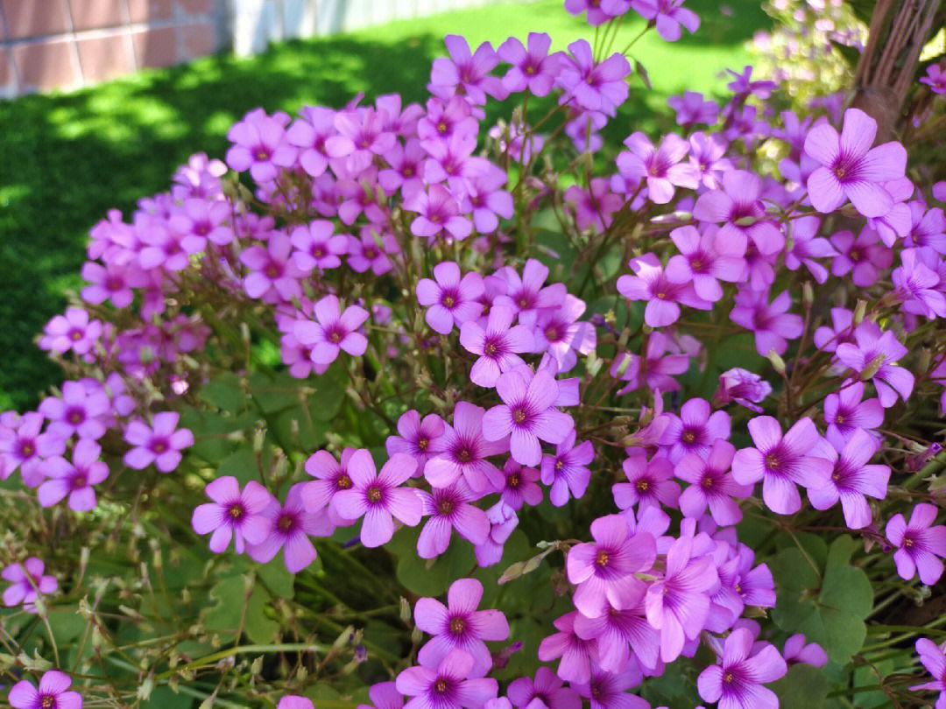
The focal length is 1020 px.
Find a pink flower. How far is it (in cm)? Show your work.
Pixel: (852, 165)
Opposite edges: (827, 122), (874, 215)
Size in the image = sqrt((874 - 827)**2 + (215 - 122)**2) = 104 px
True size ~ 2.3 cm
Depth = focal length * true size / size in the image = 1020 * 2.3 / 104 = 22.6 cm
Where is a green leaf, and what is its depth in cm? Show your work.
Pixel: (259, 617)
Opposite edges: (257, 583), (262, 644)
Size in the image = sqrt((262 - 257)**2 + (644 - 583)**2) = 61 px
True size ~ 1.4 cm
Depth = focal length * true size / size in the image = 1020 * 1.4 / 61 = 23.4 cm
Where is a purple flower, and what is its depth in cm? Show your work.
Pixel: (681, 598)
Opposite edges: (667, 662), (693, 538)
Size in the image = sqrt((693 - 667)**2 + (662 - 538)**2) = 127 px
True size ~ 2.3 cm
Depth = focal length * true size / size in the image = 1020 * 2.3 / 127 = 18.5 cm
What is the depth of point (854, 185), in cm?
21.8
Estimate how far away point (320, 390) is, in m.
0.27
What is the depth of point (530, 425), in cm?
20.4
